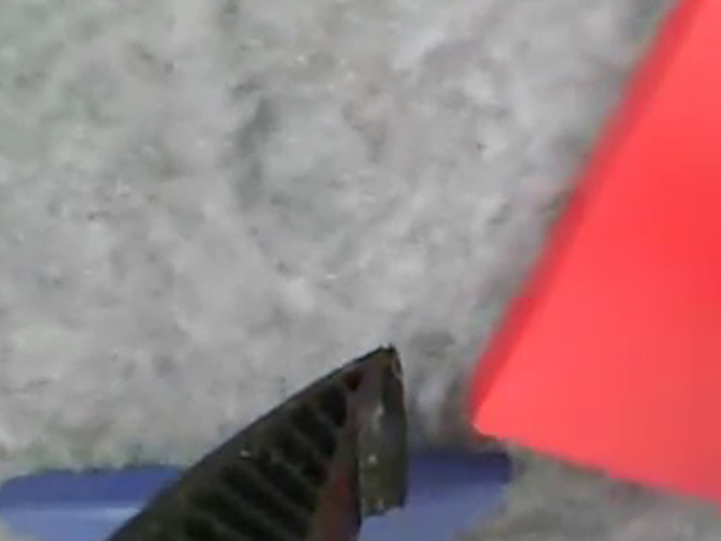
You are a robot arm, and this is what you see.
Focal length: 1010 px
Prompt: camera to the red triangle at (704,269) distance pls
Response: approximately 4.5 in

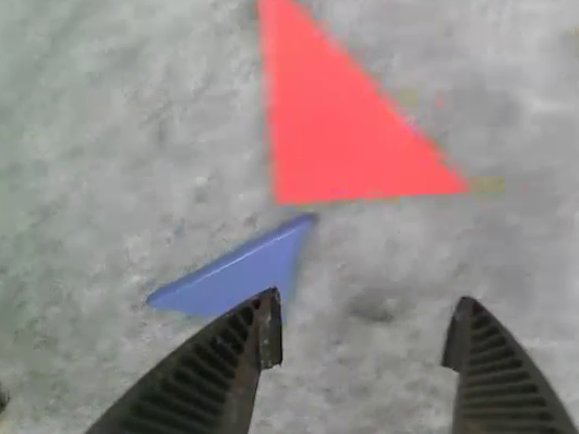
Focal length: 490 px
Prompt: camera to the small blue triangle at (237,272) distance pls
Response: approximately 7.2 in

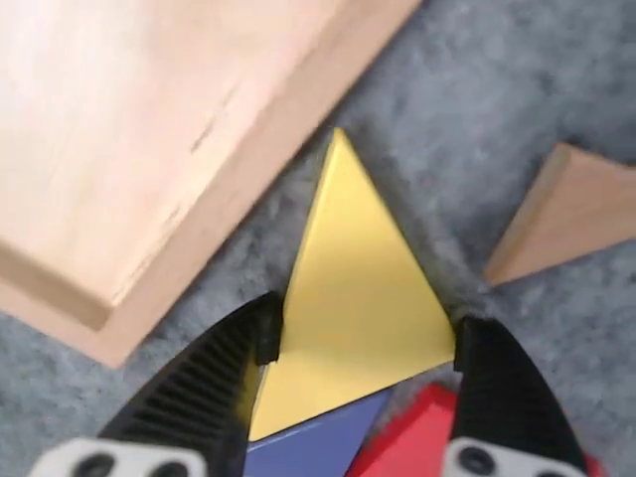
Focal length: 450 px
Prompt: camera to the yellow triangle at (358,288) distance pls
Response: approximately 4.3 in

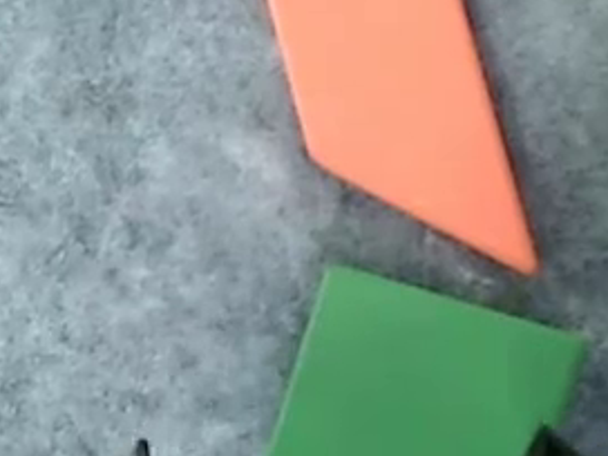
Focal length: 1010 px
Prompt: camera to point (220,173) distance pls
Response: approximately 6.1 in

